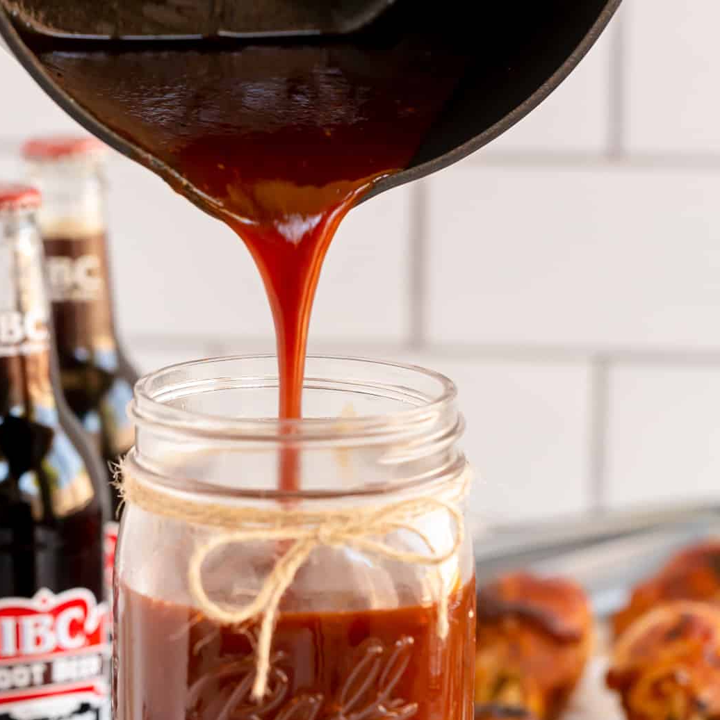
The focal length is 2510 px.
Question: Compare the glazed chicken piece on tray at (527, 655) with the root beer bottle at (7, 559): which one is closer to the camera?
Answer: The root beer bottle

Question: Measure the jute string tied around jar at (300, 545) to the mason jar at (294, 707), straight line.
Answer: 4.3cm

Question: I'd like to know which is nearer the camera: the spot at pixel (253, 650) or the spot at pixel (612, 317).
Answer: The spot at pixel (253, 650)

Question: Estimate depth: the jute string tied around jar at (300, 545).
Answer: 65.7cm

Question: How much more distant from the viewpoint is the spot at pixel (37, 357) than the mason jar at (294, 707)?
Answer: 16.6cm

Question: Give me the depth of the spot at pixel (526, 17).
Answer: 69.4cm

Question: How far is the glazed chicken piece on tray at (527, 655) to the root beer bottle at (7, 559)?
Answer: 25.3cm

